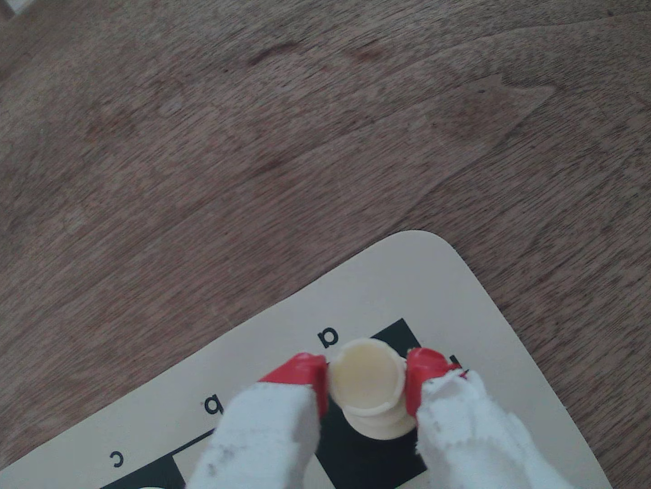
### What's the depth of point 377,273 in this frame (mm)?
150 mm.

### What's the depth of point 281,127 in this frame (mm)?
179 mm.

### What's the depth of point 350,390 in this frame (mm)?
111 mm.

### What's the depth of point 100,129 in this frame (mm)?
200 mm.

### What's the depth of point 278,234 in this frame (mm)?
163 mm.

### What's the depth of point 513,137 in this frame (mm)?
159 mm.

